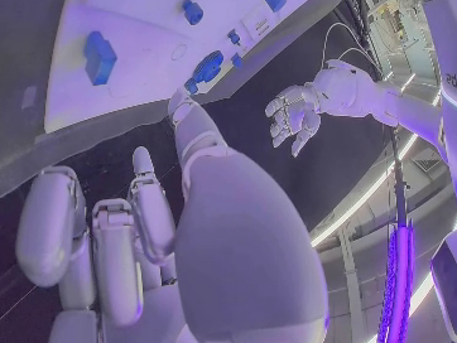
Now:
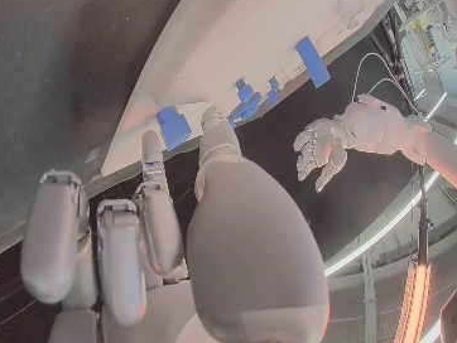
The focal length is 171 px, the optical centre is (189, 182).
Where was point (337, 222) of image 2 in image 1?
[314, 192]
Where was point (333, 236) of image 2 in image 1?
[310, 209]
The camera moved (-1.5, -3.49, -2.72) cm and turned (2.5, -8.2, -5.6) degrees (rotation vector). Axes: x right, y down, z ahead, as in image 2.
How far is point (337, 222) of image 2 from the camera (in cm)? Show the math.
Match in image 1: (314, 192)
Lens distortion: too large to triangulate
Depth by eye: about 92.9 cm
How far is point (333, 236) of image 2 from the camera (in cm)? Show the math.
Match in image 1: (310, 209)
Lens distortion: too large to triangulate
Depth by eye: about 95.9 cm
